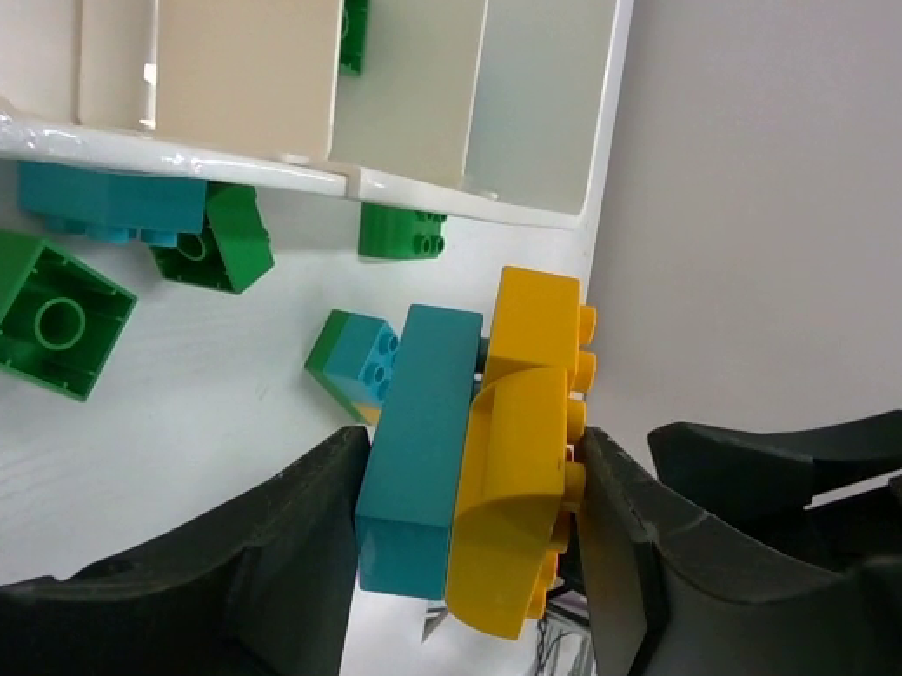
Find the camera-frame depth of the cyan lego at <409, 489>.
The cyan lego at <409, 489> sits about 13.1 centimetres away.
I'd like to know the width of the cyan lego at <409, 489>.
Looks like 1.8 centimetres.
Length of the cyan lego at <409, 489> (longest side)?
About 6.8 centimetres, I think.
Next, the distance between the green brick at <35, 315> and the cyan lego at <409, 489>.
My estimate is 10.4 centimetres.
